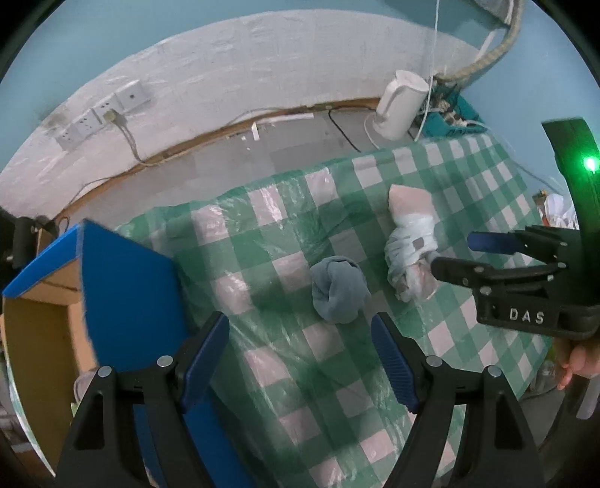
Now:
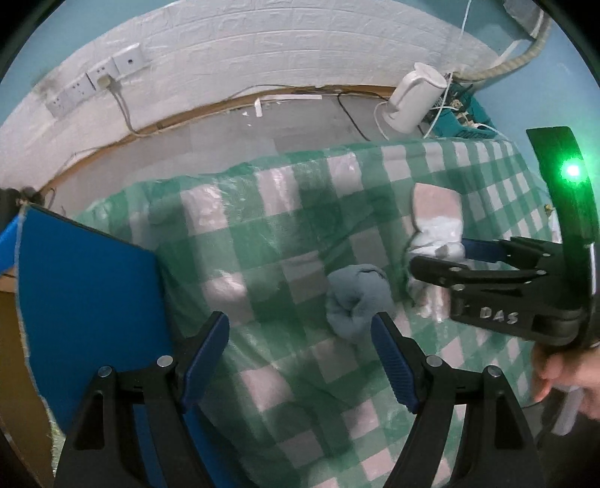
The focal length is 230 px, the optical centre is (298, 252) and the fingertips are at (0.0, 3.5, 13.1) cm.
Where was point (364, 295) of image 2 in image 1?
[334, 278]
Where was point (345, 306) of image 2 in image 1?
[324, 291]
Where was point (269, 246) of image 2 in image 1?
[263, 249]
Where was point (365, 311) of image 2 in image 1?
[336, 291]
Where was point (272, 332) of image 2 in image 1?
[269, 318]
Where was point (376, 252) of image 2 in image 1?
[353, 248]
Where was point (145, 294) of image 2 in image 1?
[166, 289]
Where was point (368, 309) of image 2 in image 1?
[338, 289]
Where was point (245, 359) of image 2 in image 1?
[248, 341]
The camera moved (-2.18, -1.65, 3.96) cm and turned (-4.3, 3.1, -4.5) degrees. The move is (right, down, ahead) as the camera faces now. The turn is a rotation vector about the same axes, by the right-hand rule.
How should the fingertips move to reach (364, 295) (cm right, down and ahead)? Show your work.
Same point in image 1: (334, 278)
Lens distortion: small
Without the rotation = (334, 278) rotated by (4.3, -3.1, 4.5) degrees = (320, 263)
Disparity in x = 320 - 364 = -44 px
Pixels from centre = 320 - 298 = 22 px
Depth = (focal length * move right - pixels from centre * move ahead) / disparity = (230 * (-2.18) - 22 * 3.96) / (-44) = (-501.4 - 87.12) / (-44) = -588.52 / (-44) = 13.4 cm
Right of the camera: about 4.0 cm
Down from the camera: about 2.6 cm
Offset = (right, down, depth) - fingertips = (4.0, 2.6, 13.4) - (0.0, 3.5, 13.1) = (4.0, -0.9, 0.3) cm
Would the fingertips close on that exact spot? maybe
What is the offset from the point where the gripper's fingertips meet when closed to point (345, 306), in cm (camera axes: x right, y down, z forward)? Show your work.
Same point in image 1: (324, 291)
Lens distortion: small
Without the rotation = (324, 291) rotated by (4.3, -3.1, 4.5) degrees = (309, 275)
Disparity in x = 309 - 345 = -36 px
Pixels from centre = 309 - 298 = 11 px
Depth = (focal length * move right - pixels from centre * move ahead) / disparity = (230 * (-2.18) - 11 * 3.96) / (-36) = (-501.4 - 43.56) / (-36) = -544.96 / (-36) = 15.1 cm
Right of the camera = (x - centre x) * depth / focal length = (345 - 298) * 15.1 / 230 = 3.1 cm
Down from the camera = (y - centre y) * depth / focal length = (306 - 252) * 15.1 / 230 = 3.5 cm
Offset = (right, down, depth) - fingertips = (3.1, 3.5, 15.1) - (0.0, 3.5, 13.1) = (3.1, 0.0, 2.0) cm
Would the fingertips close on that exact spot? no
